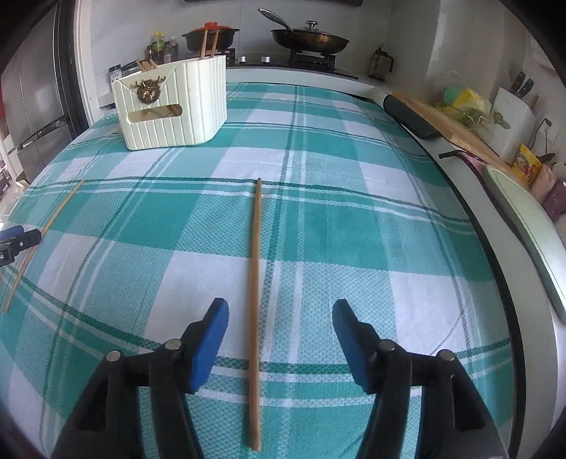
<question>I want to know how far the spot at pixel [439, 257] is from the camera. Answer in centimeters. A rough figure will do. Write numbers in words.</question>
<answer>Eighteen centimetres</answer>
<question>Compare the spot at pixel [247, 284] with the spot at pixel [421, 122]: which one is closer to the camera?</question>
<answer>The spot at pixel [247, 284]</answer>
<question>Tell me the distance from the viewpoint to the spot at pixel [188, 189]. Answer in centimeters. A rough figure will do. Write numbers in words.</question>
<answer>Twenty-one centimetres</answer>
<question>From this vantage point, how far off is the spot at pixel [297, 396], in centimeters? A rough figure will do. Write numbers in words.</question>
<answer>Eleven centimetres</answer>
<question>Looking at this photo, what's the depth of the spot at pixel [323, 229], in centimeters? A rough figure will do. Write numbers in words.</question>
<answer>Nineteen centimetres</answer>
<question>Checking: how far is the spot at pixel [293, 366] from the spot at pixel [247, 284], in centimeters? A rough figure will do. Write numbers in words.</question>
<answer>Seven centimetres</answer>
